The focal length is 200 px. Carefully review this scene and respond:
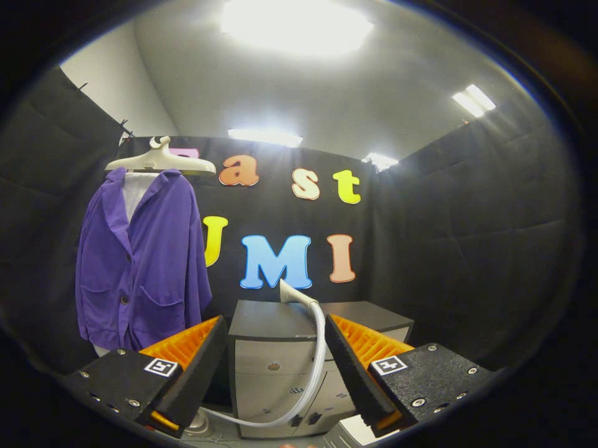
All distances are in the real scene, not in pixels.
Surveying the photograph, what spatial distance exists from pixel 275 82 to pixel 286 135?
1.191 m

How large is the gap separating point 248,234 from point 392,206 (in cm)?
87.1

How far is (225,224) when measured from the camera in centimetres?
98.0

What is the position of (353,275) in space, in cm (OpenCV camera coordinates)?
(31.5, 32.9, 109.9)

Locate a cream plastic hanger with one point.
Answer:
[161, 162]

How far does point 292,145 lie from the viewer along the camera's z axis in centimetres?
130.3

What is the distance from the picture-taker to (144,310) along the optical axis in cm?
32.0

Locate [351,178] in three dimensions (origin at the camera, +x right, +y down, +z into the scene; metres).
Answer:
(0.343, -0.337, 1.278)

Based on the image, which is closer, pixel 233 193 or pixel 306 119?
pixel 233 193

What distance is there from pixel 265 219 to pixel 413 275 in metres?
0.853

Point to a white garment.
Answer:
[137, 190]

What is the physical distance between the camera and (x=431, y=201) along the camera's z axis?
87.4 cm

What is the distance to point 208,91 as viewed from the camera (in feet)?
6.850

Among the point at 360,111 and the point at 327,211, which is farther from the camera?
the point at 360,111

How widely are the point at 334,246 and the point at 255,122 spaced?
9.273ft

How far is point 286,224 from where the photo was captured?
1.078 metres

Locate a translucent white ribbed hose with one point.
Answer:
[317,361]

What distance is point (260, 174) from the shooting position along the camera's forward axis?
44.74 inches

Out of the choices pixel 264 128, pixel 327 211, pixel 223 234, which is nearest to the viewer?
pixel 223 234

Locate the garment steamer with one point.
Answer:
[293,292]

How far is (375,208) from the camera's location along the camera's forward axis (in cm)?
123.5
